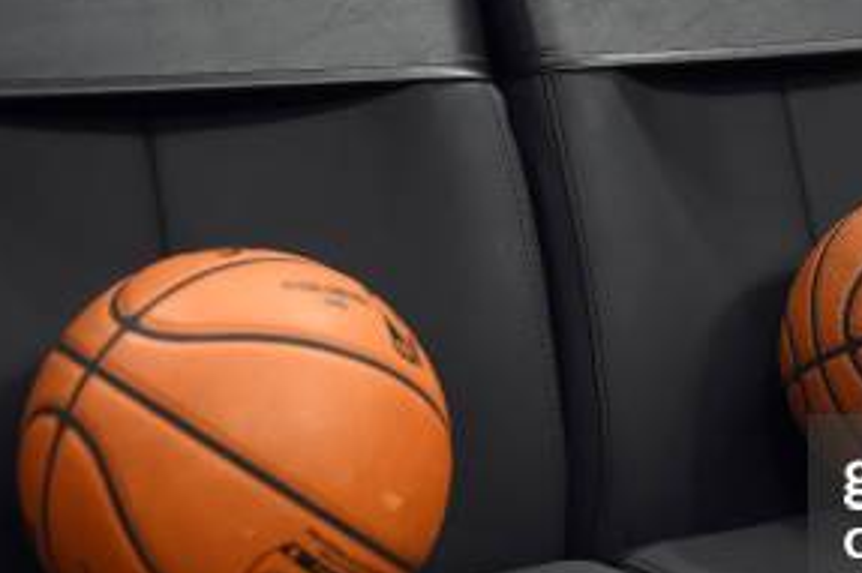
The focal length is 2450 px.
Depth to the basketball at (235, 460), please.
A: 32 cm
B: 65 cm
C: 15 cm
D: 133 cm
D
